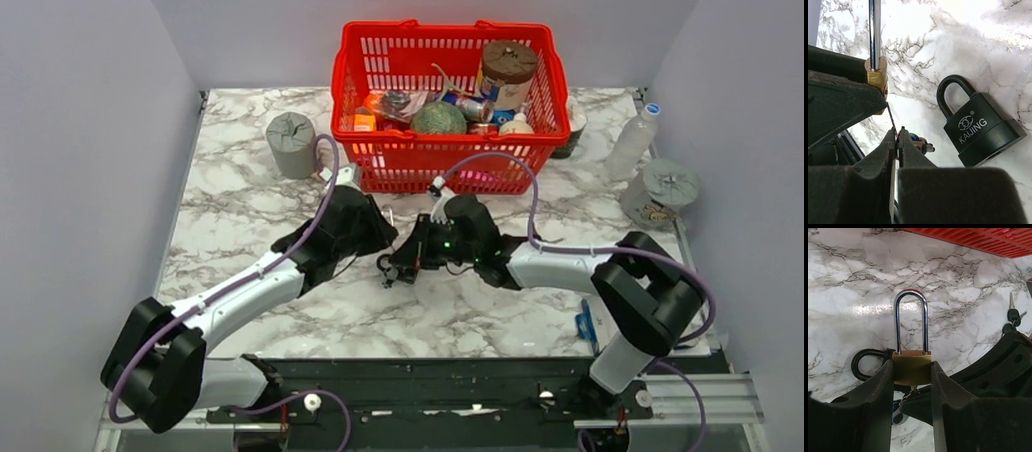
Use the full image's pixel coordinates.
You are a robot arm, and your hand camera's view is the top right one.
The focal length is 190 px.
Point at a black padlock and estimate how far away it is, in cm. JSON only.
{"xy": [980, 130], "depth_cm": 15.4}
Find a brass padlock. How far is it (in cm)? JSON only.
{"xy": [876, 78], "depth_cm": 9.7}
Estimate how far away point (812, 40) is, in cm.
53.5
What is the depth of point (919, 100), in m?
0.24
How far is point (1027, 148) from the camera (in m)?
0.15
